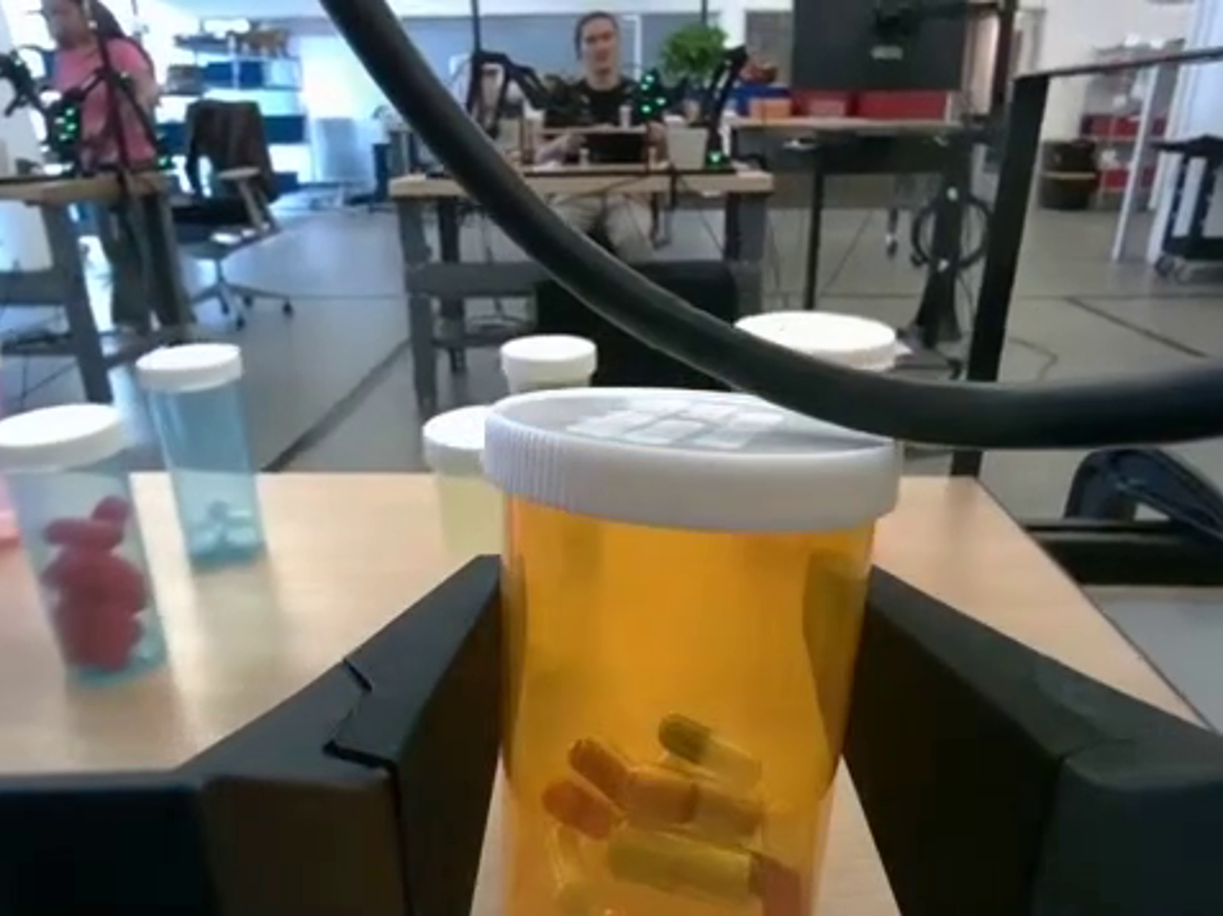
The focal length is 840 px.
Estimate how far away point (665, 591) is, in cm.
7.6
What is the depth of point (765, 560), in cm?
7.4
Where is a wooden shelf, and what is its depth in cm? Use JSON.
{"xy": [275, 578], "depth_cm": 24.5}
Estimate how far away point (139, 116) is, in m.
3.219
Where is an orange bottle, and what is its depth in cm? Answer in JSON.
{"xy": [683, 694], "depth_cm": 7.9}
